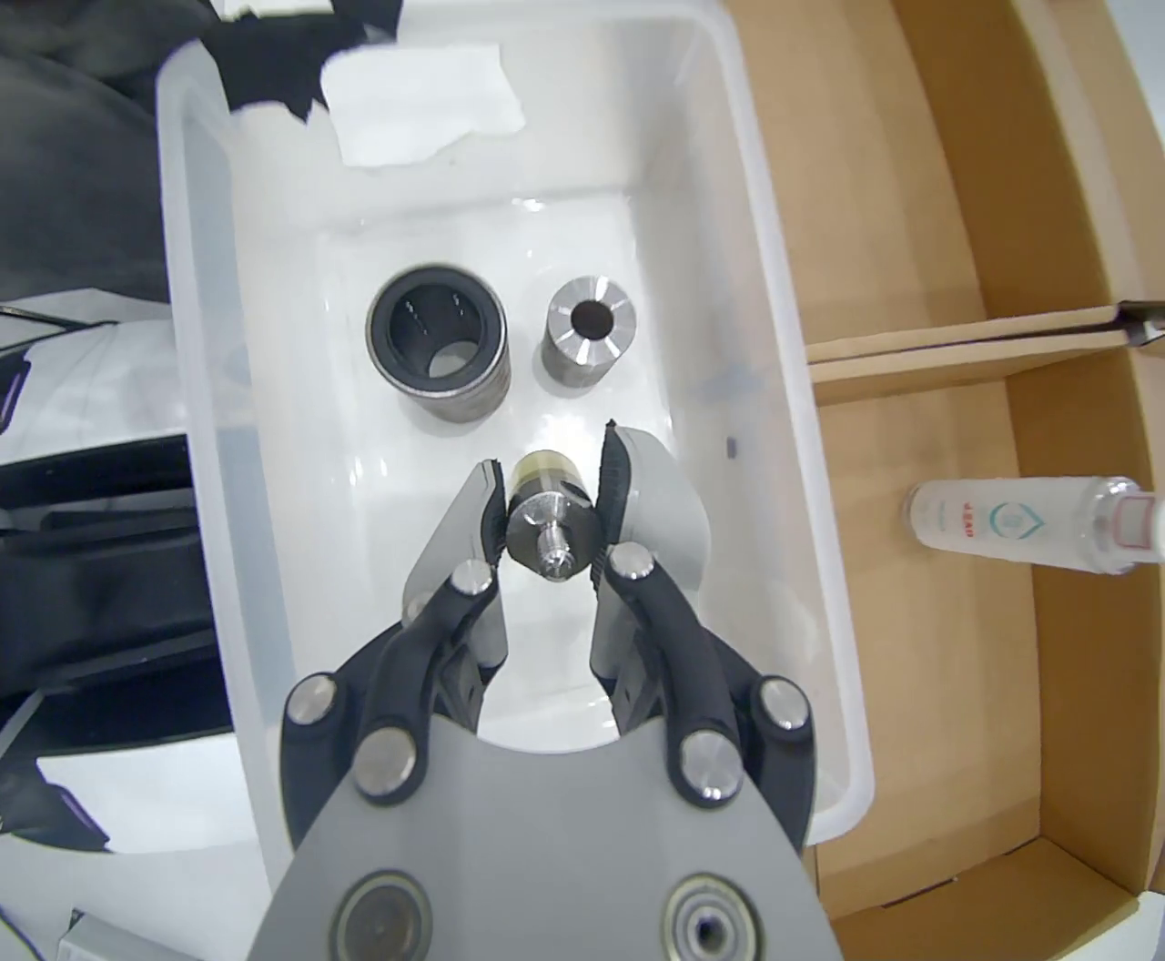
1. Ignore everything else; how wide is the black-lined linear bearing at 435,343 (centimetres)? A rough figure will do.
Around 5 cm
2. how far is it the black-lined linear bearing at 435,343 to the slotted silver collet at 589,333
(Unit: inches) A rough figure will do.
Around 3 in
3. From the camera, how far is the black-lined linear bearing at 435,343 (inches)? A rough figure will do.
Around 8 in
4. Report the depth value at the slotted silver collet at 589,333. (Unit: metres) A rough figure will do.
Around 0.20 m
